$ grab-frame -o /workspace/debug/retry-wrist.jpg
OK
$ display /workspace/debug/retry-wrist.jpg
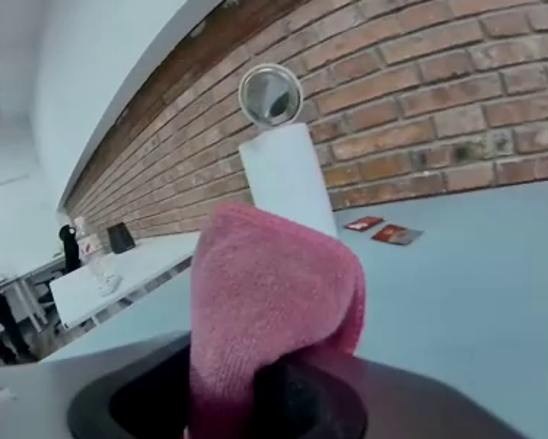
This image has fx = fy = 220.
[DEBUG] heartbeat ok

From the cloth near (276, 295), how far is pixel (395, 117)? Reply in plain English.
Taking depth into account, the cloth near (276, 295) and pixel (395, 117) are 524 millimetres apart.
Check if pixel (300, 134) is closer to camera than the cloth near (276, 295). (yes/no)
no
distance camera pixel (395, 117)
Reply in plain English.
From the lens, pixel (395, 117) is about 455 millimetres away.
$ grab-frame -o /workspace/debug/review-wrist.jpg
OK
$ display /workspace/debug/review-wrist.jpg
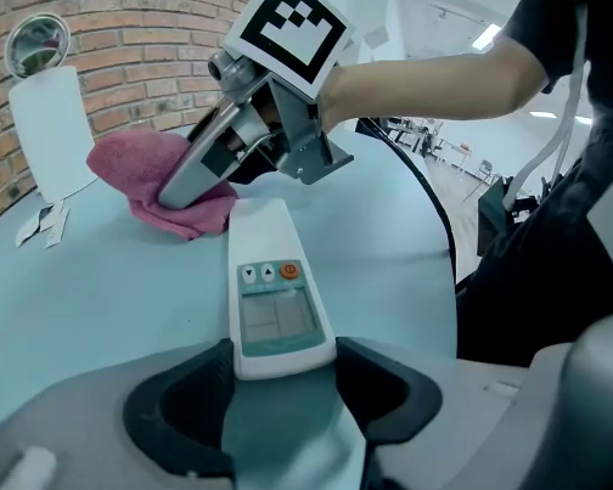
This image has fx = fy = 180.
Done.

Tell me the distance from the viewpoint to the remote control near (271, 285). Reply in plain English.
Looking through the camera, the remote control near (271, 285) is about 107 millimetres away.
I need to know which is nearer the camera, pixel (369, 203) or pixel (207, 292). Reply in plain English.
Looking at pixel (369, 203) and pixel (207, 292), the camera sits closer to pixel (207, 292).
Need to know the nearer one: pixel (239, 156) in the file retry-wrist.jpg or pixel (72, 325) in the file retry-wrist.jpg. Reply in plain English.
Between pixel (239, 156) in the file retry-wrist.jpg and pixel (72, 325) in the file retry-wrist.jpg, the one closer to the camera is pixel (72, 325) in the file retry-wrist.jpg.
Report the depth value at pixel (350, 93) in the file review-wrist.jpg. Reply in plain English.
Looking through the camera, pixel (350, 93) in the file review-wrist.jpg is about 134 millimetres away.
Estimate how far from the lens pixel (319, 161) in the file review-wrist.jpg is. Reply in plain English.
The camera is separated from pixel (319, 161) in the file review-wrist.jpg by 164 millimetres.
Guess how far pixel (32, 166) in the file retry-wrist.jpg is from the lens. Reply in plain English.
From the lens, pixel (32, 166) in the file retry-wrist.jpg is about 2067 millimetres away.
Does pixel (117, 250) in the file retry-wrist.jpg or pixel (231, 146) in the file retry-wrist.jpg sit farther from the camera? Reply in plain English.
Comparing pixel (117, 250) in the file retry-wrist.jpg with pixel (231, 146) in the file retry-wrist.jpg, the object at greater depth is pixel (117, 250) in the file retry-wrist.jpg.
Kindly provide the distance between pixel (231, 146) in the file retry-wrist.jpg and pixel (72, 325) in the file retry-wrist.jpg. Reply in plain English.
A straight line from pixel (231, 146) in the file retry-wrist.jpg to pixel (72, 325) in the file retry-wrist.jpg would be 673 millimetres long.
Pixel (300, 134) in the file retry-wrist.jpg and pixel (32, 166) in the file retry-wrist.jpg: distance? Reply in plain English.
Pixel (300, 134) in the file retry-wrist.jpg and pixel (32, 166) in the file retry-wrist.jpg are 4090 millimetres apart.
